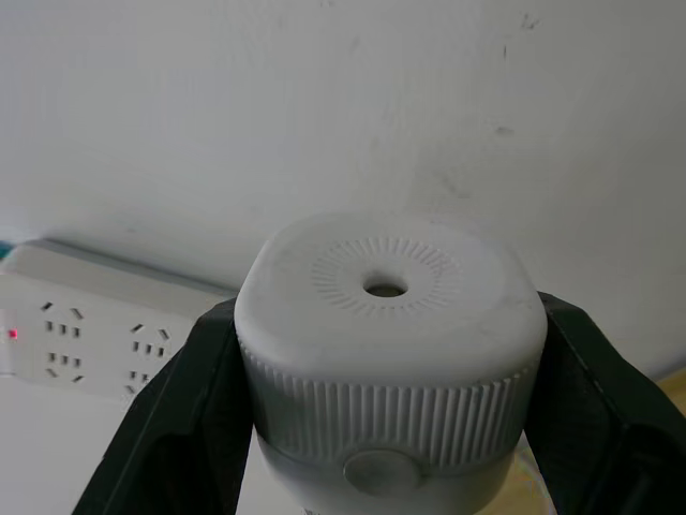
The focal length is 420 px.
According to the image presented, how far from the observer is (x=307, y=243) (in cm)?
9.0

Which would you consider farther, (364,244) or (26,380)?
(26,380)

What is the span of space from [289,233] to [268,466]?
0.158ft

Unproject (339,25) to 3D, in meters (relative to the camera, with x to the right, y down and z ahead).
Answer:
(-0.001, -0.076, 0.136)

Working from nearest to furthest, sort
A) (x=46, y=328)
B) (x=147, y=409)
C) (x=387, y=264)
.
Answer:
(x=147, y=409)
(x=387, y=264)
(x=46, y=328)

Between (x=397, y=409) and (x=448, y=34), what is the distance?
0.123 metres

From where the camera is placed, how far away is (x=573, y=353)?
67 millimetres

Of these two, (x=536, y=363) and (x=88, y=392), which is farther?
(x=88, y=392)

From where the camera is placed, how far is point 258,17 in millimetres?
136

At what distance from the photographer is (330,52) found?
0.465 feet

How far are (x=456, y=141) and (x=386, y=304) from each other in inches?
4.21

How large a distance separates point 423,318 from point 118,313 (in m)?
0.158

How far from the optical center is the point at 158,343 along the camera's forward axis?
18.9cm

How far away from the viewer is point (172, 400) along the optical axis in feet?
0.203

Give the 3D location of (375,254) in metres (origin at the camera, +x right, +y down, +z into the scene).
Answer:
(0.007, -0.001, 0.087)

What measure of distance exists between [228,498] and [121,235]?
15.9 cm

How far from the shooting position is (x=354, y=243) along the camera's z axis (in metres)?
0.090

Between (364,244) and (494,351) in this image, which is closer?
(494,351)

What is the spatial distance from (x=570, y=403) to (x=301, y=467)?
4.7cm

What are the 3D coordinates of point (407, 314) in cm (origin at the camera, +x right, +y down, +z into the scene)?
(1.1, 1.0, 7.0)

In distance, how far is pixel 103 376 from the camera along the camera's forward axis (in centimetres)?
19.9

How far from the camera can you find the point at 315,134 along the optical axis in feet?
0.535

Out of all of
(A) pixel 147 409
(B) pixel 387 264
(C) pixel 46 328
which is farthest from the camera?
(C) pixel 46 328
